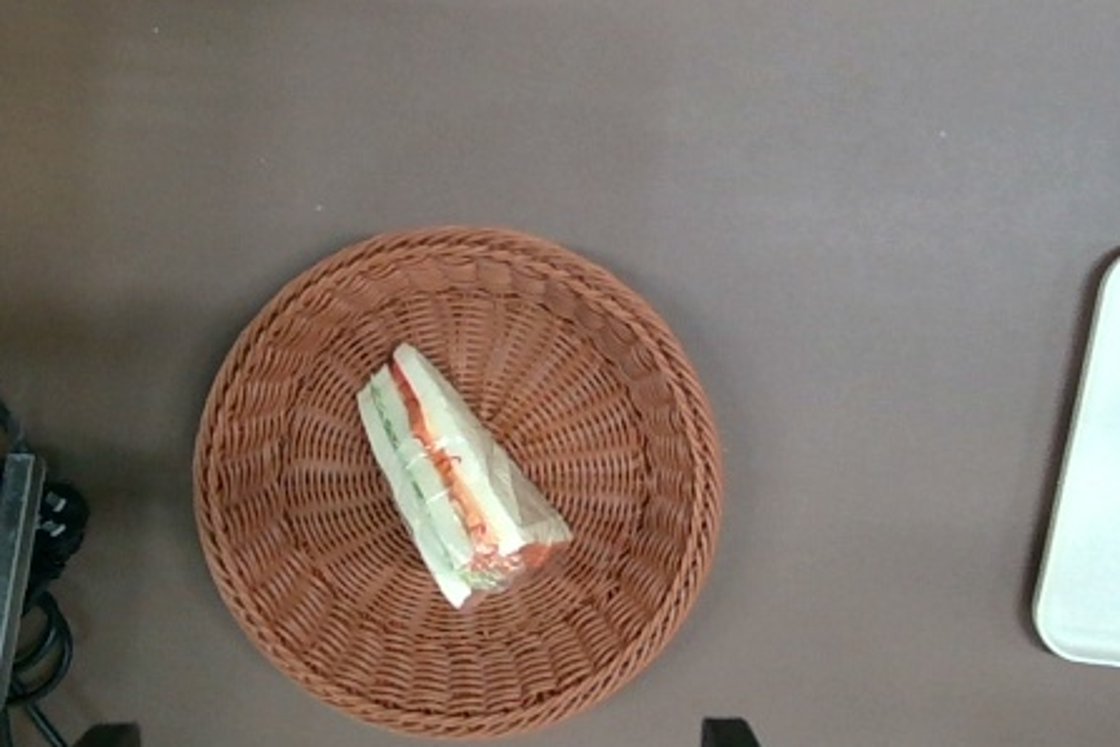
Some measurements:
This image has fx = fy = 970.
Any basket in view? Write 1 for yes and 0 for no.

1

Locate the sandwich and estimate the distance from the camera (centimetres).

<457, 485>, 49.7 cm

